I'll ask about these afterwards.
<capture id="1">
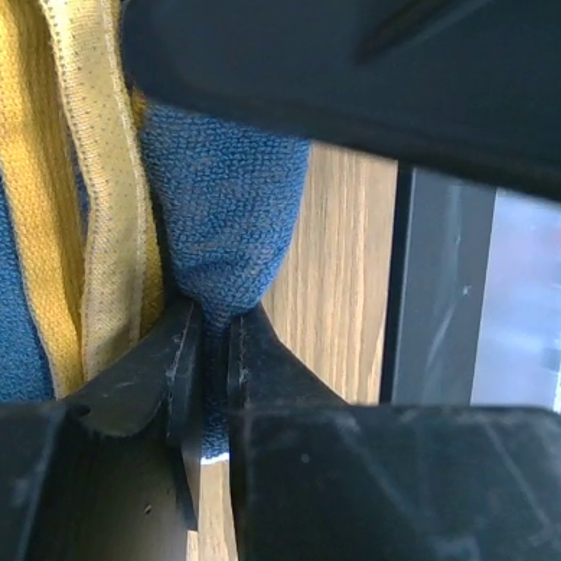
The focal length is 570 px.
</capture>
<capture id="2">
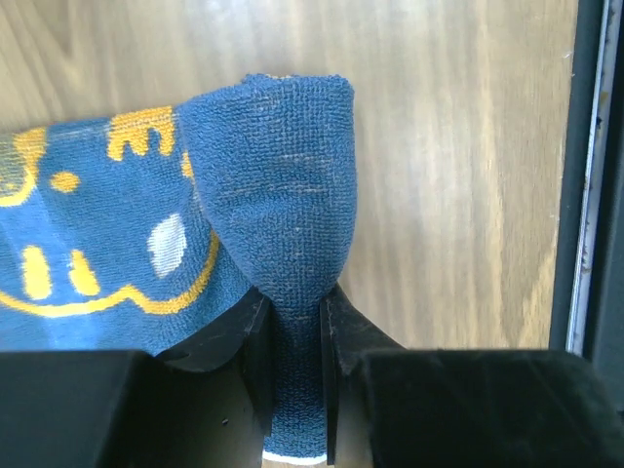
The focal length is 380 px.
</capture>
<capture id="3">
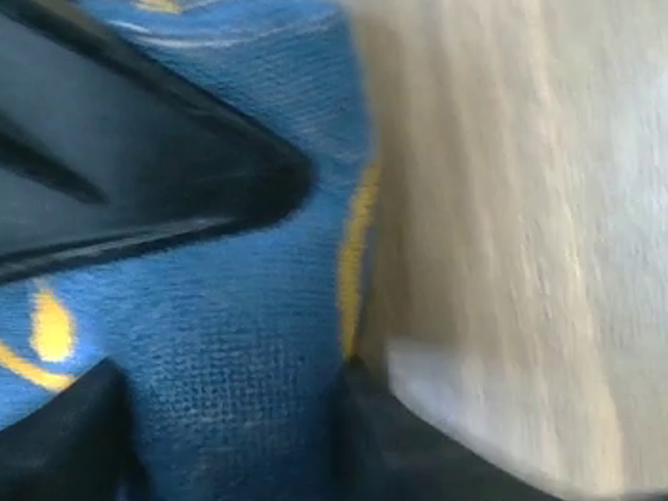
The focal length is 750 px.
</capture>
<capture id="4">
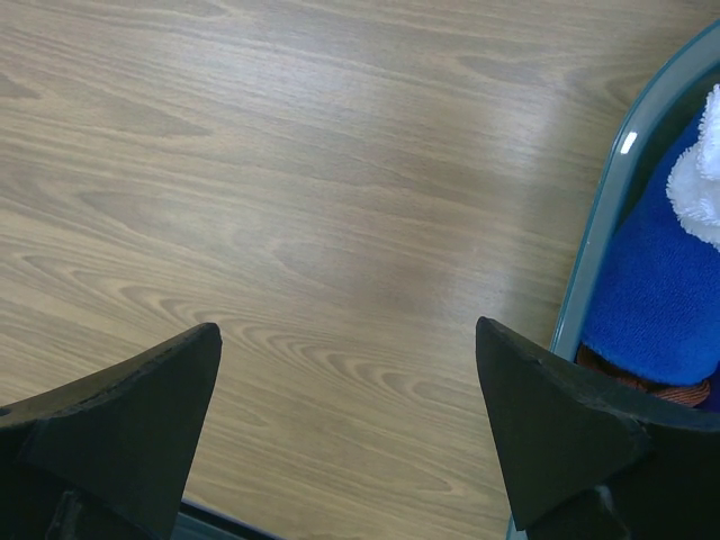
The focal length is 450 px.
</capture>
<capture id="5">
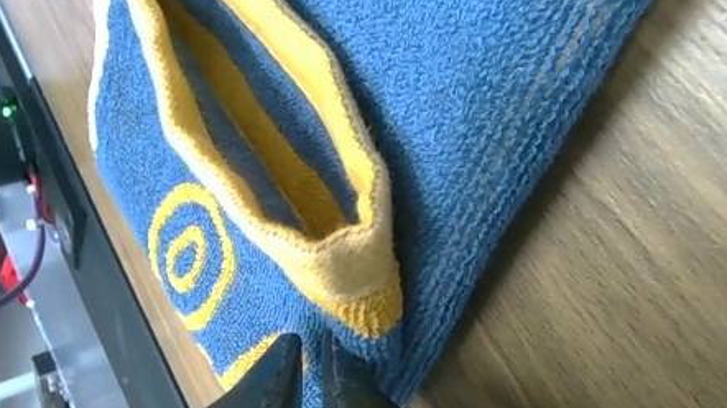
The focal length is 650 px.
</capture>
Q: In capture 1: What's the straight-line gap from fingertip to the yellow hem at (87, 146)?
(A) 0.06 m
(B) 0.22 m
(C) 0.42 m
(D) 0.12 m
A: A
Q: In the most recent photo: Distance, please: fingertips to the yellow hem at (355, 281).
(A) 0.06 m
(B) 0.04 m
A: B
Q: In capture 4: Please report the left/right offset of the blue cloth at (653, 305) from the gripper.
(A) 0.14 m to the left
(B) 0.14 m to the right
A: B
